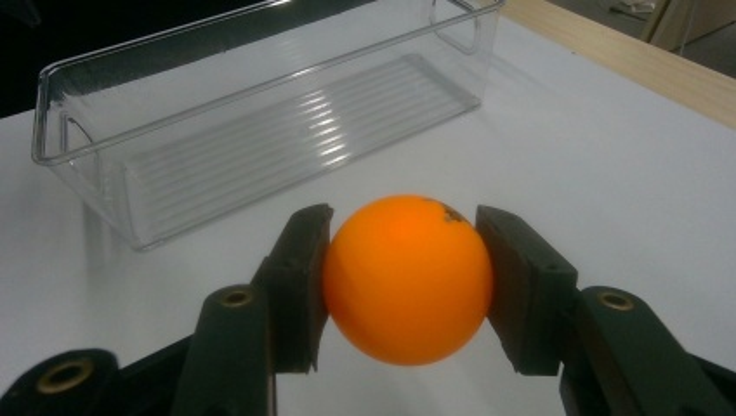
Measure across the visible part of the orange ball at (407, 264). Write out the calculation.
Actual span ≈ 3.6 cm
Opposite edges: (407, 196), (407, 364)
Span in pixels = 364 - 196 = 168 px
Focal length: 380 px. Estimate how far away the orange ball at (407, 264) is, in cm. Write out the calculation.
Distance from the camera = focal length × actual span / span in pixels = 380 × 3.6 / 168 = 8.1 cm
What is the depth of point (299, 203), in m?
0.232
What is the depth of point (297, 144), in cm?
26.4
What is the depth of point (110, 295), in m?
0.200
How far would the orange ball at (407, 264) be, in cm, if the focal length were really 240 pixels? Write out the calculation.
Distance from the camera = focal length × actual span / span in pixels = 240 × 3.6 / 168 = 5.1 cm
